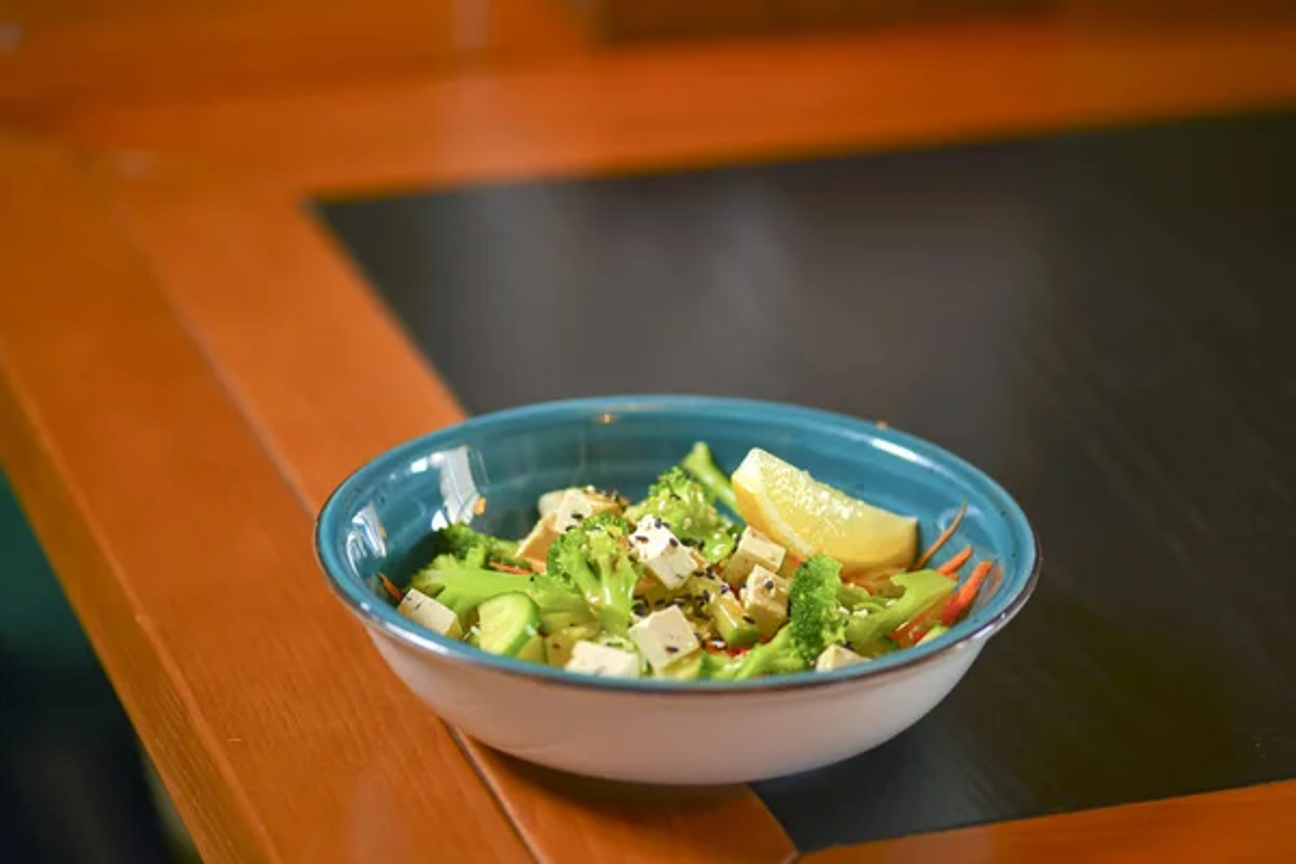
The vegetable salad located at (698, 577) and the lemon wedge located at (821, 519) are 5.5 cm apart.
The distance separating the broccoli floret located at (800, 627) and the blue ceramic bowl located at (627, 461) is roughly 13.4 cm.
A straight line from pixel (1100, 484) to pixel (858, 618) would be 21.7 cm long.
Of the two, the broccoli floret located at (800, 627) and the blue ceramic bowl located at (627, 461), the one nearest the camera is the broccoli floret.
